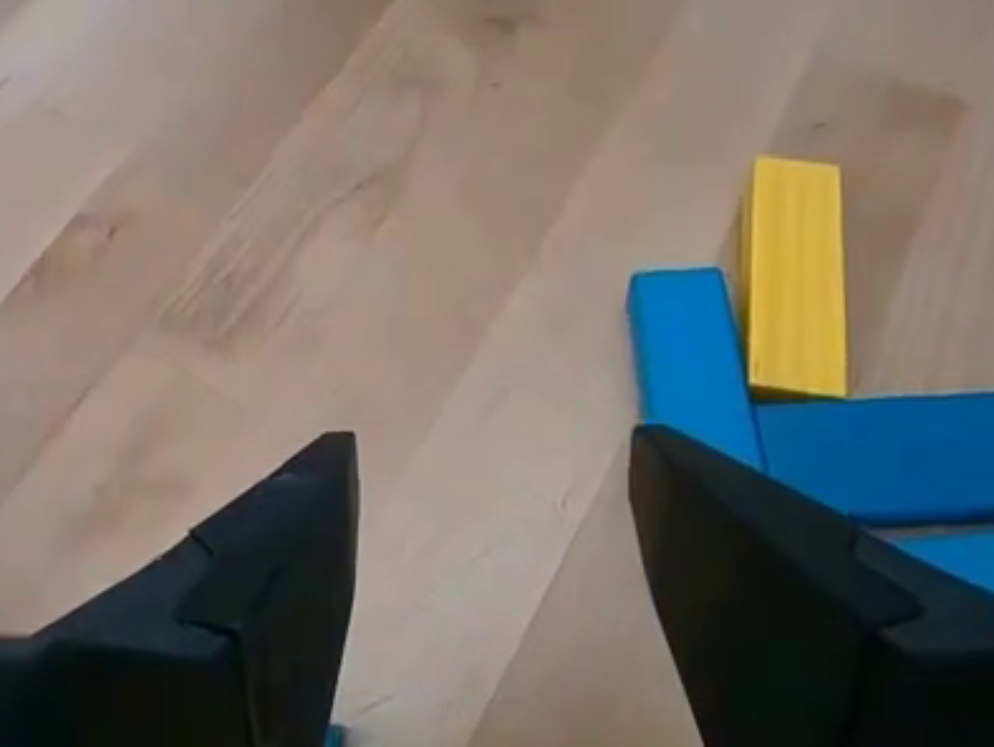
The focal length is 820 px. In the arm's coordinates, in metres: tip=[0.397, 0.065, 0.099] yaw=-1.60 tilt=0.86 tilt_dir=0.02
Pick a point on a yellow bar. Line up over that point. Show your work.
Yellow bar: pixel (795, 281)
Spot straight below the gripper: (481, 620)
Offset right in the picture ≈ 0.088 m
Offset up in the picture ≈ 0.082 m
Picture right, in the arm's axes = (cos(yaw), sin(yaw)) = (cos(-1.60), sin(-1.60)) = (-0.029, -1.000)
Picture up, in the arm's axes = (-sin(yaw), cos(yaw)) = (1.000, -0.029)
Move = offset right × picture right + offset up × picture up = 0.088 × (-0.029, -1.000) + 0.082 × (1.000, -0.029) = (0.079, -0.090) m
Goal = tip + move = (0.397, 0.065) + (0.079, -0.090) = (0.476, -0.025) m
Distance to move = √(0.079² + (-0.090)²) = 0.120 m
Lined up before the move (within 0.02 m)? 0.120 ≥ 0.02, so no
